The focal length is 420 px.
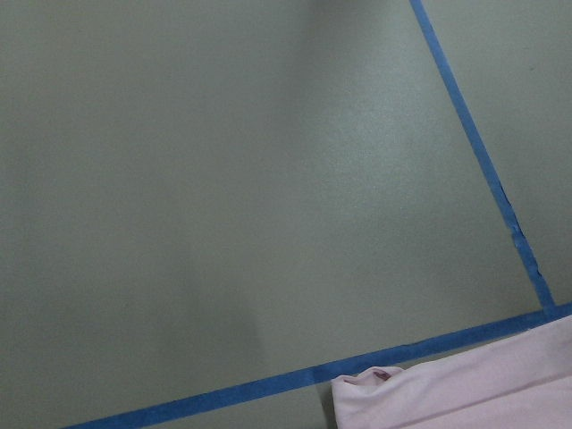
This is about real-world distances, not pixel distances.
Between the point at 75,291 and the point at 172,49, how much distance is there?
195 mm

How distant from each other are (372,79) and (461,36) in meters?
0.092

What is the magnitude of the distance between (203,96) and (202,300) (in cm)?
15.3

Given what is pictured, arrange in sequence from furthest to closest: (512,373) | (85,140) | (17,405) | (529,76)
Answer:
(529,76), (85,140), (512,373), (17,405)

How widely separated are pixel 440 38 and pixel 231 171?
209 millimetres

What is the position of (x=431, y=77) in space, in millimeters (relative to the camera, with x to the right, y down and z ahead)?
(115, -111, 331)

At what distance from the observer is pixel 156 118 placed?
304mm

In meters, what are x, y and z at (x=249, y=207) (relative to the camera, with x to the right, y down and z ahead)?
(-0.025, -0.006, 0.285)

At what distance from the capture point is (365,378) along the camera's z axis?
0.252m

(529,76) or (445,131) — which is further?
(529,76)

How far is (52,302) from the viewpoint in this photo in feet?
0.841

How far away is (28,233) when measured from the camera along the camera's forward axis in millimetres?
271

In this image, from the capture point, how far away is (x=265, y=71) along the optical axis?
324mm

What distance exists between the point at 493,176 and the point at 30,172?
0.328m

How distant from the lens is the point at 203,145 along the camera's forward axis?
0.980ft

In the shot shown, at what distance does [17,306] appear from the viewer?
10.02 inches

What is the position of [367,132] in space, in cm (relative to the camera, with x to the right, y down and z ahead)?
(6.1, -6.3, 31.0)

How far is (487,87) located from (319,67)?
0.135 metres

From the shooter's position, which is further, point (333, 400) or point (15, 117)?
point (15, 117)

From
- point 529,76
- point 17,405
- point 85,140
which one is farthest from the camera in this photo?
point 529,76

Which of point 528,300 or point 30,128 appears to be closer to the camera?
point 528,300

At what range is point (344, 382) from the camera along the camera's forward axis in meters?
0.251

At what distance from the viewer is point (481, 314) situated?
27.0 cm
